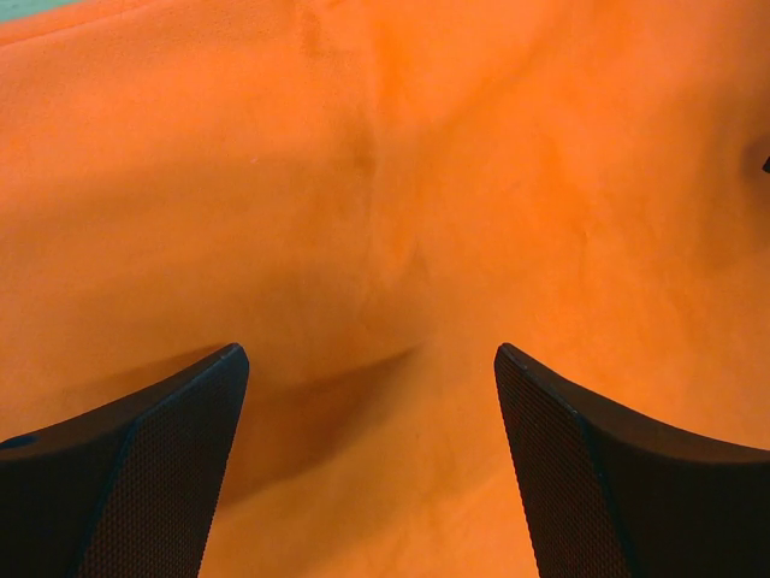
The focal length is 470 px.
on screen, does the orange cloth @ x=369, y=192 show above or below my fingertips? Above
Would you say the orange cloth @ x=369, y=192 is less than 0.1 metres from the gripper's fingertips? Yes
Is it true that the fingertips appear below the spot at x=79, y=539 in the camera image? No
